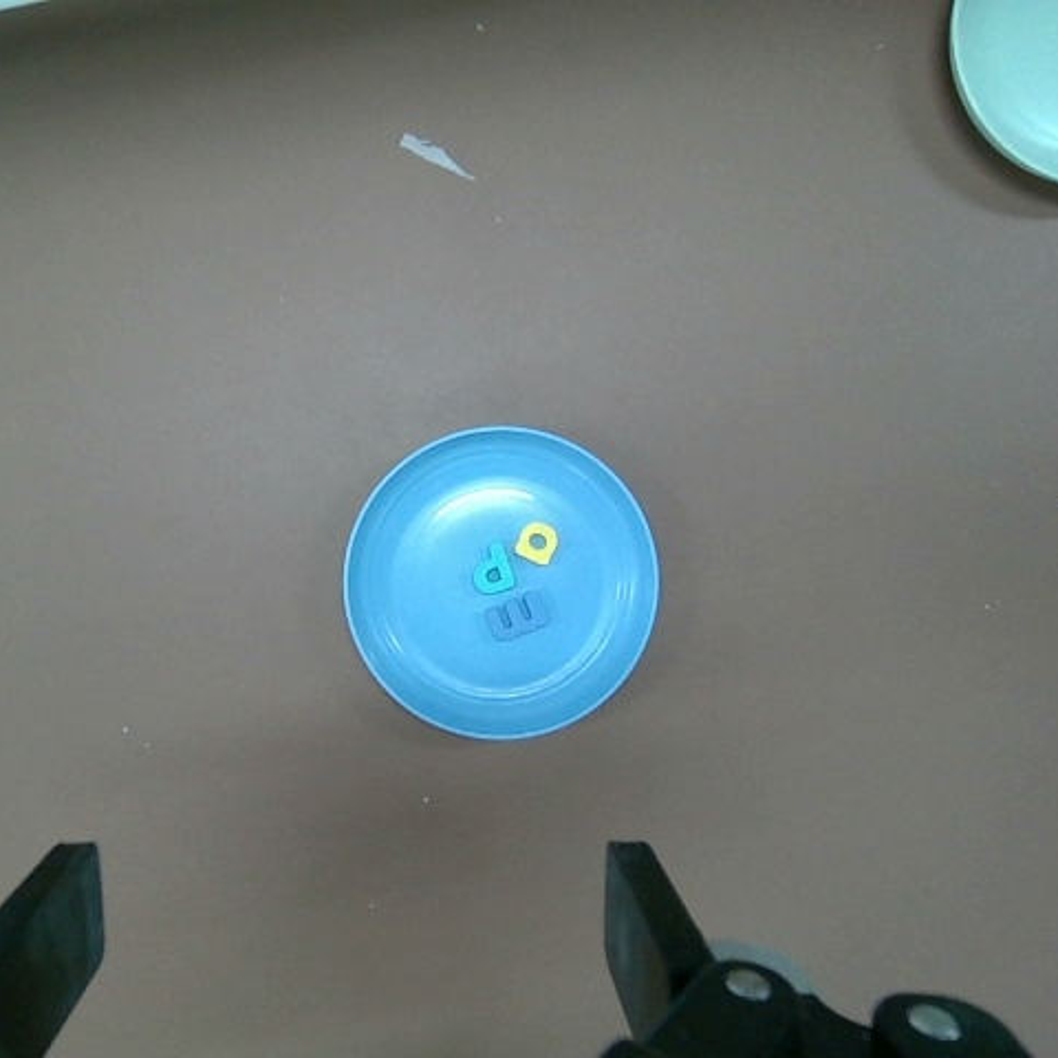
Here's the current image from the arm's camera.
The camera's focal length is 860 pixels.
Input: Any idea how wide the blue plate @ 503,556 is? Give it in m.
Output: 0.196
